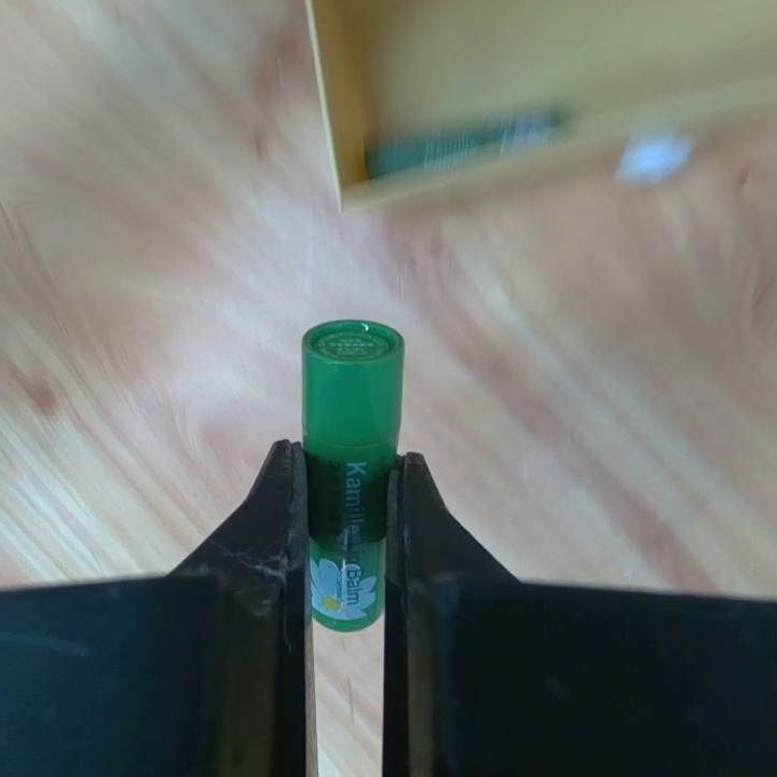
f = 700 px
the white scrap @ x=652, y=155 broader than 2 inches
nope
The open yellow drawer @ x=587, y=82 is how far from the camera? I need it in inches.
Maybe 9.6 inches.
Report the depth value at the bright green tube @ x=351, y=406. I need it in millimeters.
Around 119 millimeters.
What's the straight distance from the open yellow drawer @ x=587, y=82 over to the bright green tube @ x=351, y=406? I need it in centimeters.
They're about 18.6 centimeters apart.
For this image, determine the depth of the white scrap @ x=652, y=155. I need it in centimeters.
About 24.4 centimeters.
